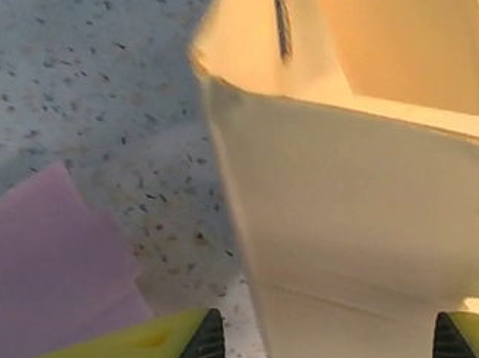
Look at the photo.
What's the distance between the gripper's fingertips and the box at (x=357, y=221)? Report lengths in inches.
Answer: Approx. 0.9 inches.
